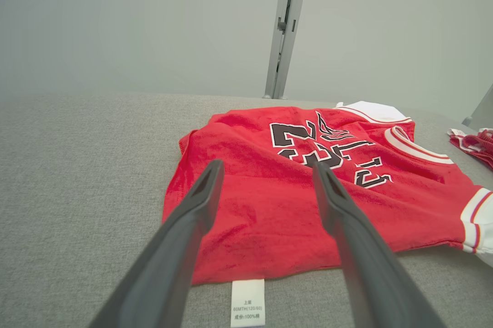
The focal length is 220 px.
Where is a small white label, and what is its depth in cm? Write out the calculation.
Location: (248, 302)
Edge pixels: (231, 303), (264, 303)
Span in pixels = 264 - 231 = 33 px
Real span ≈ 2.6 cm
Depth = focal length * real span / span in pixels = 220 * 2.6 / 33 = 17.3 cm
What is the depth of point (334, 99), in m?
0.913
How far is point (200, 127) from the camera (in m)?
0.332
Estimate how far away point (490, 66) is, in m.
0.905
